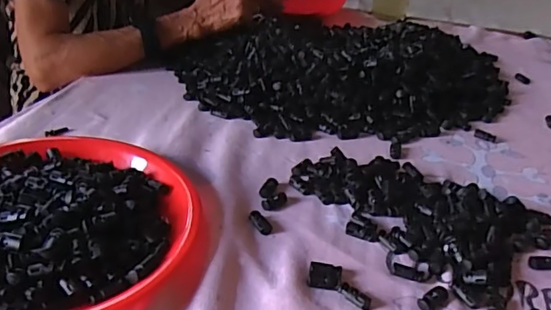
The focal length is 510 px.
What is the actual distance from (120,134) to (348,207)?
0.906 ft

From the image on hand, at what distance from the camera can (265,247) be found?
46.3 cm

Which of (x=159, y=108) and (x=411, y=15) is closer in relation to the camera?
(x=159, y=108)

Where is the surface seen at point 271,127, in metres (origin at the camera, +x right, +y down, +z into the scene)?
(-0.005, -0.034, 0.646)

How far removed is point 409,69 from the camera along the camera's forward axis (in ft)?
2.371

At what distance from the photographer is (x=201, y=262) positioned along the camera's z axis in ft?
1.379

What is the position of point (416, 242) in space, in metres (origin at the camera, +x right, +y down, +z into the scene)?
(0.131, 0.082, 0.483)

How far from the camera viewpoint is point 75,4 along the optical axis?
29.71 inches

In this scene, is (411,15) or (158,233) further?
(411,15)

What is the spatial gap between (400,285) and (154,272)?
0.206m

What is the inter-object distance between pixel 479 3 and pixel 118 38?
34.71 inches

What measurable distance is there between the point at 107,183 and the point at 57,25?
34.7 cm

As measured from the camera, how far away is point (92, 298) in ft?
1.227

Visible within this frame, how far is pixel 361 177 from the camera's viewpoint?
538mm

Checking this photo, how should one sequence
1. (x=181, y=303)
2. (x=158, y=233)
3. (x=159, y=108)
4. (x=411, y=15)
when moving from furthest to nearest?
(x=411, y=15)
(x=159, y=108)
(x=158, y=233)
(x=181, y=303)

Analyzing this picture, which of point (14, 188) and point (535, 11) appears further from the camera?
point (535, 11)

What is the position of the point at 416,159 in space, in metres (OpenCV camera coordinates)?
(0.168, 0.006, 0.622)

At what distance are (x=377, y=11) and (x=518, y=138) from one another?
49.8 centimetres

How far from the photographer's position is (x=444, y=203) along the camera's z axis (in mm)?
526

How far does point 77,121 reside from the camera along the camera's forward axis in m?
0.607

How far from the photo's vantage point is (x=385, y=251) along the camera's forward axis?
47.5 cm

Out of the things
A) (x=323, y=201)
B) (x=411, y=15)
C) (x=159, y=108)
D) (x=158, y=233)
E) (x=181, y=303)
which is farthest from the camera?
(x=411, y=15)

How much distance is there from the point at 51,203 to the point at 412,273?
31.3 cm
